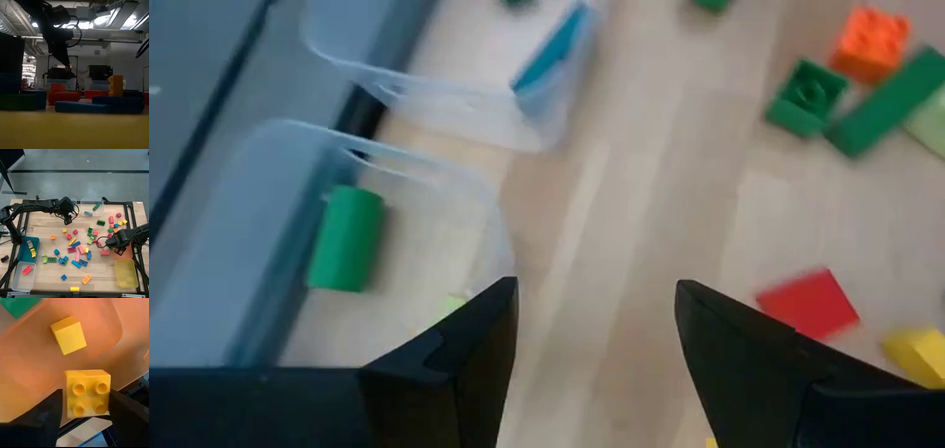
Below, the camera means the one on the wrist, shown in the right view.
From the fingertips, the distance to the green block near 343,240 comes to 183 mm.
